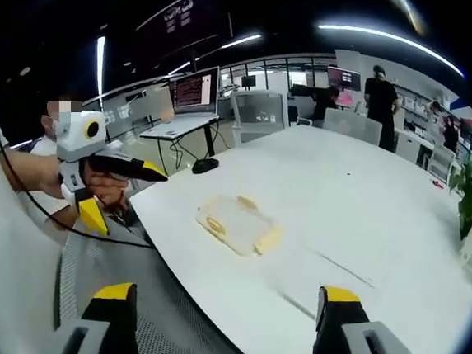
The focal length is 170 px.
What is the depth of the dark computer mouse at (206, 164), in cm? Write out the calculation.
Physical span ≈ 9.8 cm
Endpoints: (192, 168), (218, 161)
Span in pixels = √((218 − 192)² + (168 − 161)²) = 27 px
Distance from the camera = focal length × physical span / span in pixels = 170 × 9.8 / 27 = 61.7 cm
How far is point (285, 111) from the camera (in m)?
1.140
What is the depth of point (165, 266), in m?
0.334
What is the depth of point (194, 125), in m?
0.664
